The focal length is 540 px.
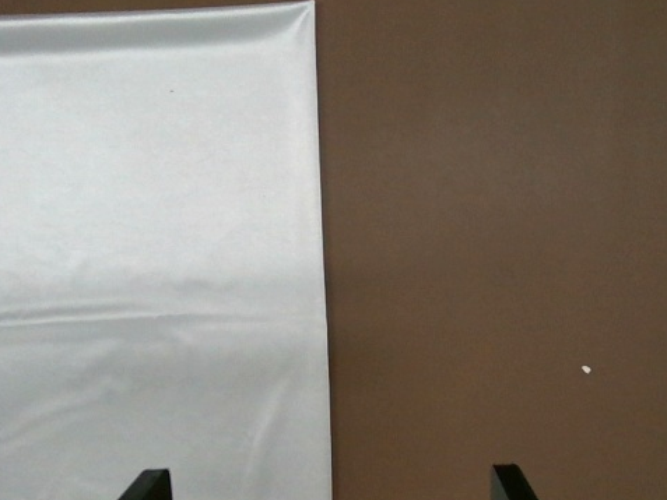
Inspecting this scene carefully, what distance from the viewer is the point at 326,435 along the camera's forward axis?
61.5cm

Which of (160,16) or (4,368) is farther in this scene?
(4,368)

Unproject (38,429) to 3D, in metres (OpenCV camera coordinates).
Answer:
(-0.346, 0.211, 0.645)

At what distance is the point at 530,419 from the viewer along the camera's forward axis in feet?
1.950

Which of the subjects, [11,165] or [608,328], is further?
[11,165]

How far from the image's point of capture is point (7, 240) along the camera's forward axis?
2.075 feet

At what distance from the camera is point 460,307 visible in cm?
59.4

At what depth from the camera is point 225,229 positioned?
2.004 ft

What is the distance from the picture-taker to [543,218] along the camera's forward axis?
0.580 meters

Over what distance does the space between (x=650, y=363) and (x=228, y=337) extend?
0.478 meters

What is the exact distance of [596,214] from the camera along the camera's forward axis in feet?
1.885

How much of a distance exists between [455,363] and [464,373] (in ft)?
0.052

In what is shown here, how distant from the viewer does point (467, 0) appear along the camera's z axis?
0.574 metres

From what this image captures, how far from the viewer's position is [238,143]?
604 millimetres

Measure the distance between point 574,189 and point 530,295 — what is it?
0.125 m

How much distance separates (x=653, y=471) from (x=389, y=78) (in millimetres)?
537

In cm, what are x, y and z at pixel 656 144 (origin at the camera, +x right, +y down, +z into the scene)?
(34.8, -11.4, 56.4)

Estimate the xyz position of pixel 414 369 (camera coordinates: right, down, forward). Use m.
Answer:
(0.092, 0.135, 0.603)

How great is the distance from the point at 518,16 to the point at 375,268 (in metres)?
0.309

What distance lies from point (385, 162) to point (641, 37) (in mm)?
301

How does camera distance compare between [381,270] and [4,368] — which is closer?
[381,270]
